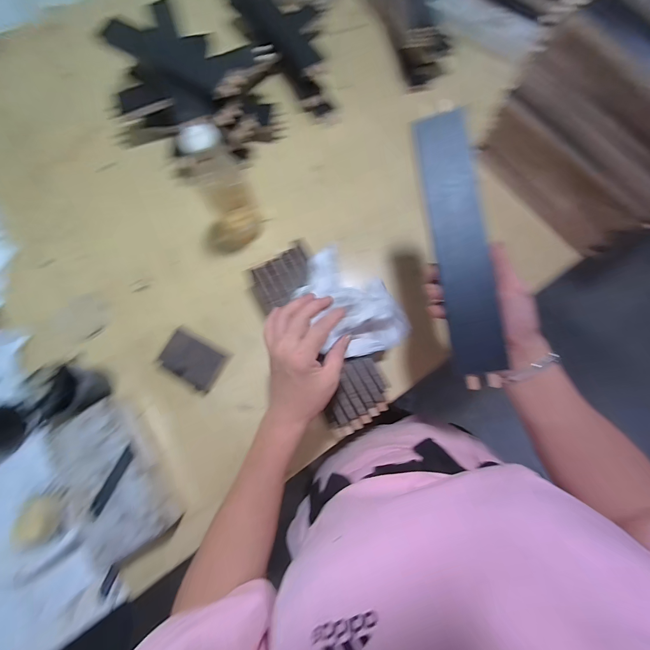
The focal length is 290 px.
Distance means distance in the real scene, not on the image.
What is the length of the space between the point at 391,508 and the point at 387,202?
1.551ft

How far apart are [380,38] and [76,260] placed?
0.825 metres

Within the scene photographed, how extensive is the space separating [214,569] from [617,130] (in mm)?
703

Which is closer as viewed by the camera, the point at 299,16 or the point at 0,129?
the point at 0,129

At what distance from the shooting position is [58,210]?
0.604 m

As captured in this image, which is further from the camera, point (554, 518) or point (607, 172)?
point (607, 172)

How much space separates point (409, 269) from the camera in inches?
19.89

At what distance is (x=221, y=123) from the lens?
0.501m

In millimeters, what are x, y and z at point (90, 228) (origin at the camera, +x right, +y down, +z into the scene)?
(-496, -204, 623)

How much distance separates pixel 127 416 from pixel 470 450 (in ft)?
1.623

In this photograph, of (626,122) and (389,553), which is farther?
(626,122)

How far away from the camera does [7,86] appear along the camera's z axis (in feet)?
2.015

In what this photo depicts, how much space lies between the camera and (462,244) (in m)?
0.313

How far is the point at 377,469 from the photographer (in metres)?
0.363

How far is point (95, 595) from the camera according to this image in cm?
44.2

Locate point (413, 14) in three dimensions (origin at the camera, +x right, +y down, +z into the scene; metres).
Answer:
(0.172, -0.605, 0.574)

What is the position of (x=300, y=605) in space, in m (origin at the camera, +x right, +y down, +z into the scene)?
(-0.018, 0.200, 0.211)

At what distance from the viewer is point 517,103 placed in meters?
0.483

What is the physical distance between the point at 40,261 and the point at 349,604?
731 mm

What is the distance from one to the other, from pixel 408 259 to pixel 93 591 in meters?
0.711

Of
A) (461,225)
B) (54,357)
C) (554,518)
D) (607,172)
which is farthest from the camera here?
(54,357)

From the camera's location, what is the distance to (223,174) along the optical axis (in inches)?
17.13

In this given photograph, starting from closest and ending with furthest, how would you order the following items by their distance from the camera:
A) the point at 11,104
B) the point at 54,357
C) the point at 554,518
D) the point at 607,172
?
the point at 554,518
the point at 607,172
the point at 54,357
the point at 11,104
